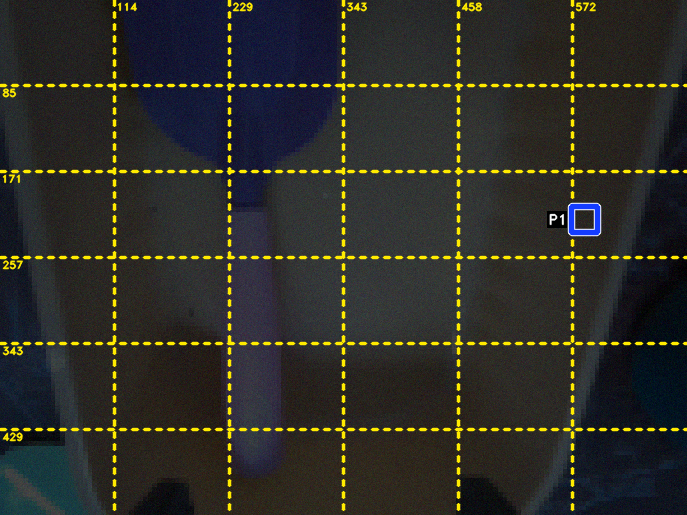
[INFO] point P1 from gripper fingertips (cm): 11.4
